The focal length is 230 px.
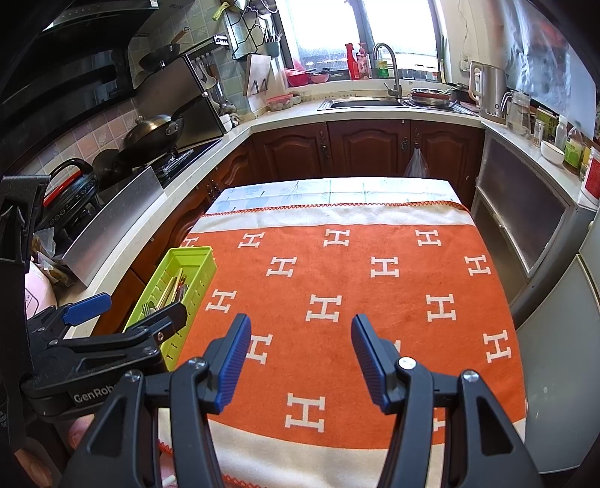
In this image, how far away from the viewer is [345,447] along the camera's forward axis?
0.19 meters

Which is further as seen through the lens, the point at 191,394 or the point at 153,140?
the point at 153,140

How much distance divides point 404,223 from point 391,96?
1094mm

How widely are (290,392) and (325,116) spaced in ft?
3.19

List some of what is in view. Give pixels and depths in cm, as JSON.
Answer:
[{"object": "worktop", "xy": [360, 113], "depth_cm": 79.4}]

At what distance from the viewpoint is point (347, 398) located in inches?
9.05

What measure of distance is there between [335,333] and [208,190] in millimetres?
631

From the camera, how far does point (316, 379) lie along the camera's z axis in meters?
0.26

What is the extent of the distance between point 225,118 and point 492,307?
1149 mm

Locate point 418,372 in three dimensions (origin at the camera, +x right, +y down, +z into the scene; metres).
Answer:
(0.043, 0.041, 0.068)

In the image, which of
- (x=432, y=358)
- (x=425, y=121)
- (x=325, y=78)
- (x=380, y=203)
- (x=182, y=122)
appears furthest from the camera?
(x=325, y=78)

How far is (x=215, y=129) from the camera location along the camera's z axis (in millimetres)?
862

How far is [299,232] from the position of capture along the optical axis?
1.490 feet

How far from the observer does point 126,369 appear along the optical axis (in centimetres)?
7.4

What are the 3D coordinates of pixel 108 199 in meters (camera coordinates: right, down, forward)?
(-0.530, -0.164, 0.450)

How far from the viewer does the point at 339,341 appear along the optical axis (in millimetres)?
285

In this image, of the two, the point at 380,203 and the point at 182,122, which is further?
the point at 182,122

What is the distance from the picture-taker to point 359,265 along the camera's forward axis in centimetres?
36.6
